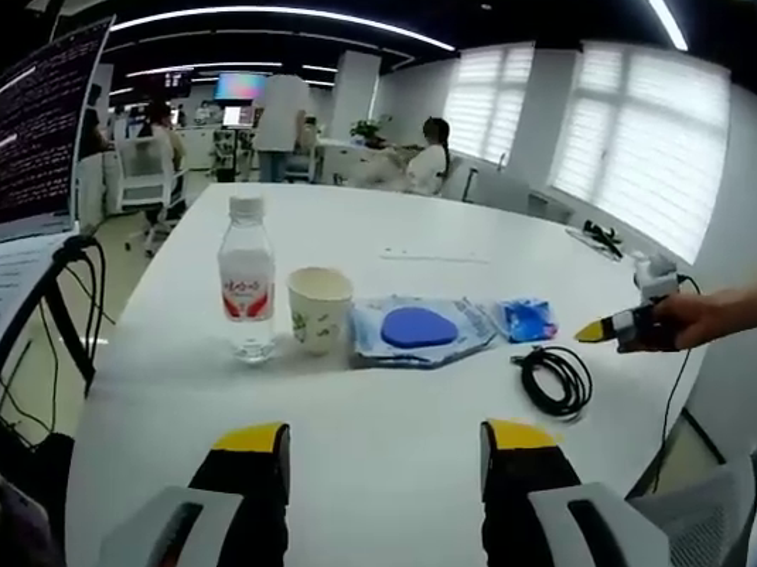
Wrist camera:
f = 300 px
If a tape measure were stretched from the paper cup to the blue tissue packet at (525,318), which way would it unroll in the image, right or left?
right

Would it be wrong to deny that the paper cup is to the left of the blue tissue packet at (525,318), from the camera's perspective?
yes

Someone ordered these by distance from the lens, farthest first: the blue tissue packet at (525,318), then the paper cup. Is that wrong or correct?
correct

